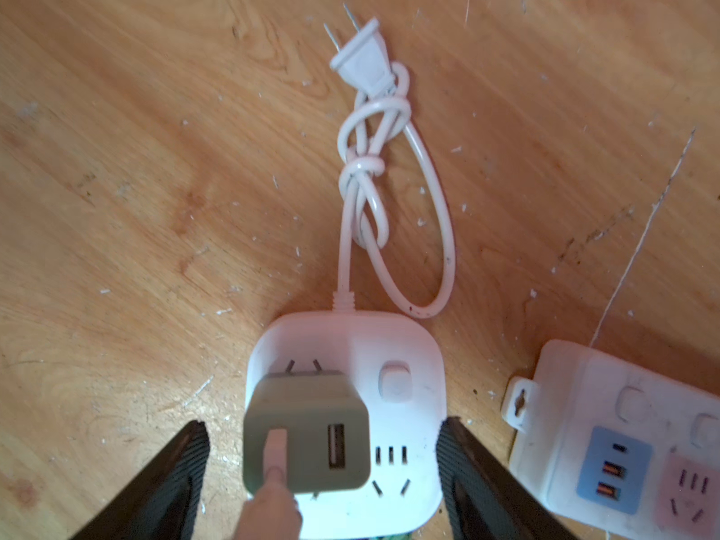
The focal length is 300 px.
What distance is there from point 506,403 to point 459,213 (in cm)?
10.7

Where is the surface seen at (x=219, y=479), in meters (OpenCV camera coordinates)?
(-0.080, 0.110, 0.165)

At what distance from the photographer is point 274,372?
0.460 ft

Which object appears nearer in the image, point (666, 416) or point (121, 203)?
point (121, 203)

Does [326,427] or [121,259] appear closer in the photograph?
[326,427]

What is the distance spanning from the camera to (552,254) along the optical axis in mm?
201

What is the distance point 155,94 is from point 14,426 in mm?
191

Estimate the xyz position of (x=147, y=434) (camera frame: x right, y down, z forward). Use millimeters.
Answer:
(-119, 87, 158)

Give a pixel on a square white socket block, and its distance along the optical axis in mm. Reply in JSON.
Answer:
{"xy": [410, 336], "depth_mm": 153}

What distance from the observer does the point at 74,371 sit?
15.1cm

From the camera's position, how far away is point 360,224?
17.1 centimetres

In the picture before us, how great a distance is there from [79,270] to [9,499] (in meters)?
0.122

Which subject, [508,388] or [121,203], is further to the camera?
[508,388]

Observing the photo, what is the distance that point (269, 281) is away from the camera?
0.170 metres

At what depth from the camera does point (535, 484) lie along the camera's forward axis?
172 mm

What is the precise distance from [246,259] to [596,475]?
0.683 feet

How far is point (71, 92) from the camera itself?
5.91 inches

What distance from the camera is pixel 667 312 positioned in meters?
0.214
